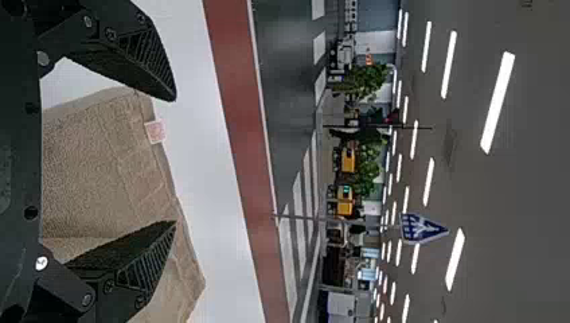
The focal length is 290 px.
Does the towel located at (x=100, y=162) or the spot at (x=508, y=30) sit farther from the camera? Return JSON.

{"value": "spot at (x=508, y=30)"}

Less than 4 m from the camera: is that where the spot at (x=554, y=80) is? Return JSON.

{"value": true}

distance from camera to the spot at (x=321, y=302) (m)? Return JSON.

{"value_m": 8.054}

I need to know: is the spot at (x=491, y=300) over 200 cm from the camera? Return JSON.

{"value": true}

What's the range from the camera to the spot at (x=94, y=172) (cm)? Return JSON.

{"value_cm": 26.8}

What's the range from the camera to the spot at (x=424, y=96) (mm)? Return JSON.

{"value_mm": 7817}

